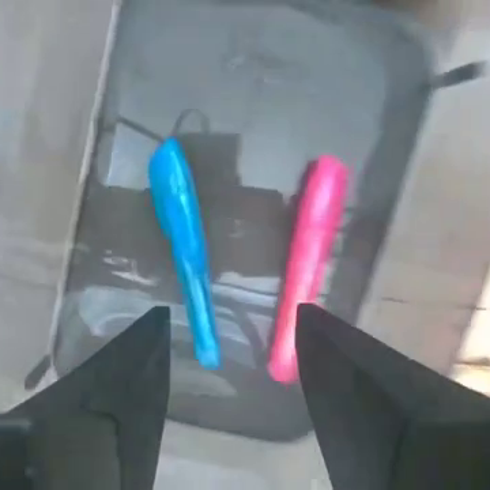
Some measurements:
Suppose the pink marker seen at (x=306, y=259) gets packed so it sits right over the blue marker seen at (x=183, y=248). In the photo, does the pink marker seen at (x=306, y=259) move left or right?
Left
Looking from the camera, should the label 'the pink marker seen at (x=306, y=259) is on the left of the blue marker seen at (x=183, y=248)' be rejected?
Yes
